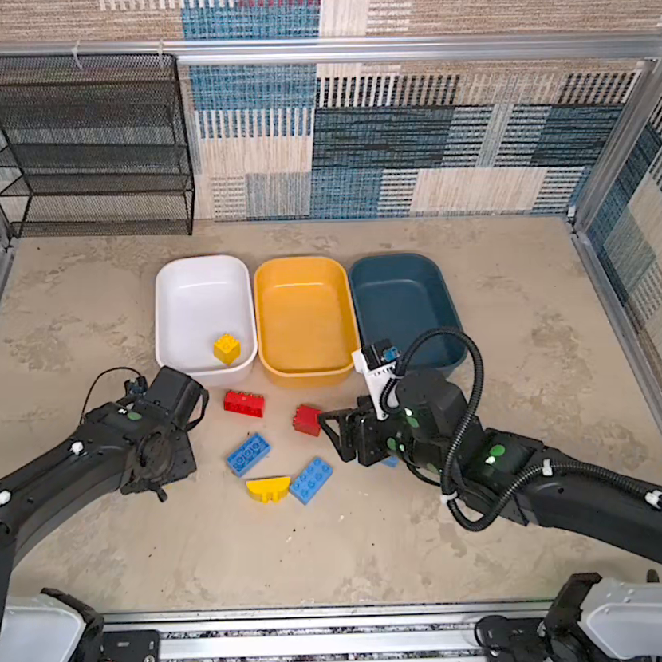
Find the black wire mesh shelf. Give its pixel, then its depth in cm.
(68, 144), 112.2 cm
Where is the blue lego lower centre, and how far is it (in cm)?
(315, 475), 88.7 cm
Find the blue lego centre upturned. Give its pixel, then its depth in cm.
(250, 452), 90.8 cm
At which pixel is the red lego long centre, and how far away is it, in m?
(234, 401), 0.962 m
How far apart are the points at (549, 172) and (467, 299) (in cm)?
31.3
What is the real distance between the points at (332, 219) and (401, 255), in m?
0.212
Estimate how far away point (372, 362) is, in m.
0.740
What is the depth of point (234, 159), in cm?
115.4
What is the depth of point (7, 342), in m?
1.068
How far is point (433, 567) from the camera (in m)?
0.828
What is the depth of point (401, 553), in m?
0.833
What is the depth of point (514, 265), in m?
1.153
